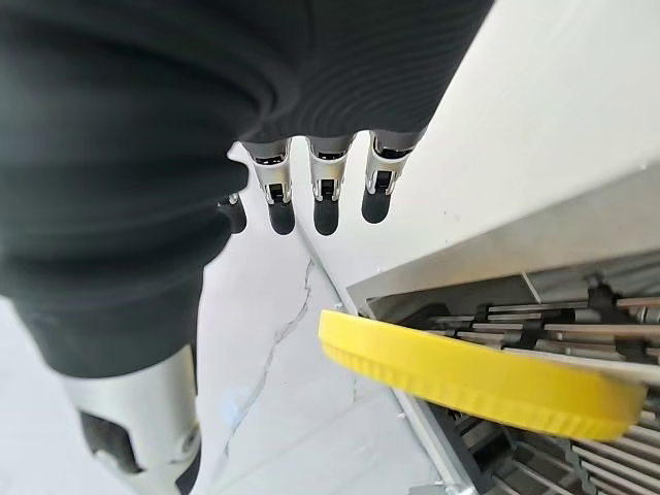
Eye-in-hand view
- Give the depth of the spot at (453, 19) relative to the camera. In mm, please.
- The camera is 59 mm from the spot at (453, 19).
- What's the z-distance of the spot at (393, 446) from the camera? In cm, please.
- The spot at (393, 446) sits about 56.7 cm away.
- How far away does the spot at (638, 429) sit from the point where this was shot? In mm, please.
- 235 mm.
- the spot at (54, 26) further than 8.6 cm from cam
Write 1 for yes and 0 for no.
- 0
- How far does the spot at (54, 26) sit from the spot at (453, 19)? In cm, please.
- 6.2 cm
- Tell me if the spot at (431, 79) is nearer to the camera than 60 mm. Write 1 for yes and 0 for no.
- 0
